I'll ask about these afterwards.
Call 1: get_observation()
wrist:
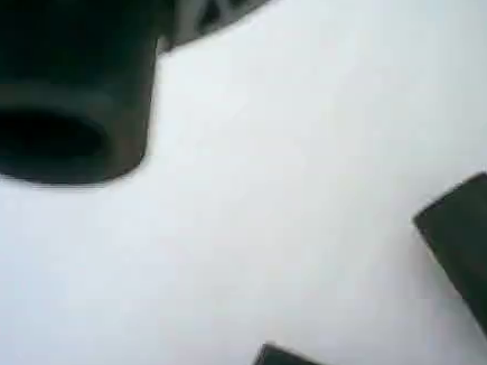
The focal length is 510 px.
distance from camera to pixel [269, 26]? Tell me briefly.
Looking through the camera, pixel [269, 26] is about 231 mm away.

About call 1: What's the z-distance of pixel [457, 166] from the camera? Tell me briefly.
Pixel [457, 166] appears at a camera distance of 247 mm.

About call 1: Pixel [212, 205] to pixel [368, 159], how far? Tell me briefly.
Straight-line distance, pixel [212, 205] to pixel [368, 159]: 80 mm.

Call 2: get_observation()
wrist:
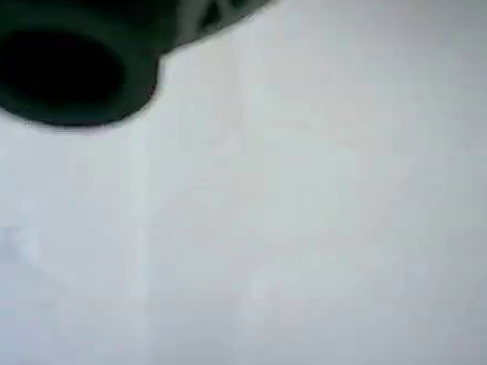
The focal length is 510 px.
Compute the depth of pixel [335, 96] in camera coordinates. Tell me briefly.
The image puts pixel [335, 96] at a depth of 204 mm.

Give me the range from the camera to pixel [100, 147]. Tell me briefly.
Pixel [100, 147] appears at a camera distance of 214 mm.

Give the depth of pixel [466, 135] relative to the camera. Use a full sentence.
The estimated depth of pixel [466, 135] from the camera is 208 mm.

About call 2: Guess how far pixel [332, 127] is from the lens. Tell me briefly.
Pixel [332, 127] is at a depth of 208 mm.

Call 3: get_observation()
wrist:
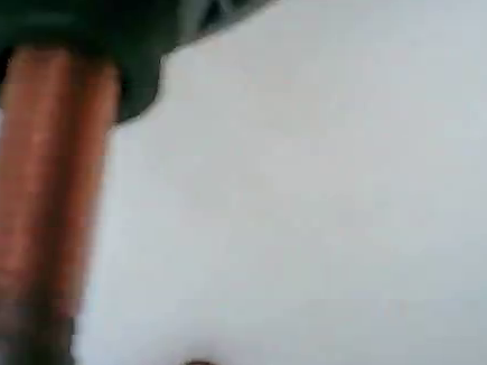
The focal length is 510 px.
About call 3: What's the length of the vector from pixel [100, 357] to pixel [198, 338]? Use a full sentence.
The vector from pixel [100, 357] to pixel [198, 338] has a length of 34 mm.

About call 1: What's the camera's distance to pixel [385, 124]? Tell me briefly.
From the lens, pixel [385, 124] is about 242 mm away.

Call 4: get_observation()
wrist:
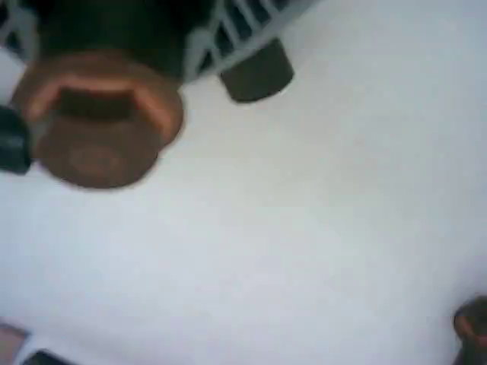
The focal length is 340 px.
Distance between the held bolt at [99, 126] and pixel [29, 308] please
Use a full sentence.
The estimated distance from pixel [29, 308] to the held bolt at [99, 126] is 189 mm.

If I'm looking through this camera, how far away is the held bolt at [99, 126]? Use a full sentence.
The estimated depth of the held bolt at [99, 126] from the camera is 54 mm.

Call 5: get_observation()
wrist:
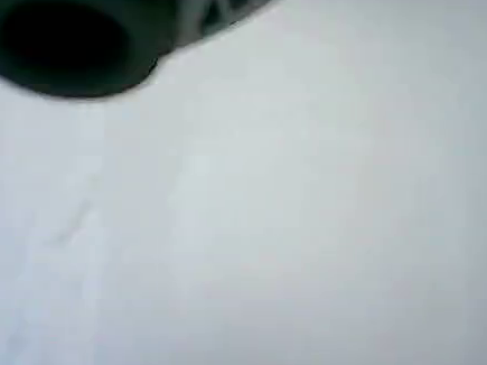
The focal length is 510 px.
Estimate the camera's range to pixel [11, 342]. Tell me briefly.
The image puts pixel [11, 342] at a depth of 249 mm.

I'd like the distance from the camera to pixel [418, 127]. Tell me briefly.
Pixel [418, 127] is at a depth of 216 mm.

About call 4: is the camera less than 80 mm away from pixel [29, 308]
No.

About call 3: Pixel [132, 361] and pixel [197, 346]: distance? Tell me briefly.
From pixel [132, 361] to pixel [197, 346] it is 23 mm.

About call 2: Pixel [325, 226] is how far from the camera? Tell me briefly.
Measured from the camera, pixel [325, 226] is 223 mm away.

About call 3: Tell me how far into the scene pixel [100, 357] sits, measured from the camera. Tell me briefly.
Along the camera's viewing axis, pixel [100, 357] is 175 mm out.

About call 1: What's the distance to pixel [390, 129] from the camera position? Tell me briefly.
The camera's distance to pixel [390, 129] comes out to 242 mm.

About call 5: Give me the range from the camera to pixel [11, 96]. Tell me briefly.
The camera is separated from pixel [11, 96] by 221 mm.

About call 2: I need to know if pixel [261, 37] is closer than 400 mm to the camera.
Yes.

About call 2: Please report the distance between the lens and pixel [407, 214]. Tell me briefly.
The range from the camera to pixel [407, 214] is 220 mm.

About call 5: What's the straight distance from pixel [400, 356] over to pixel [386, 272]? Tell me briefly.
From pixel [400, 356] to pixel [386, 272] it is 44 mm.

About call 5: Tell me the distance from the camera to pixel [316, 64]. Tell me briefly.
The camera's distance to pixel [316, 64] comes out to 212 mm.

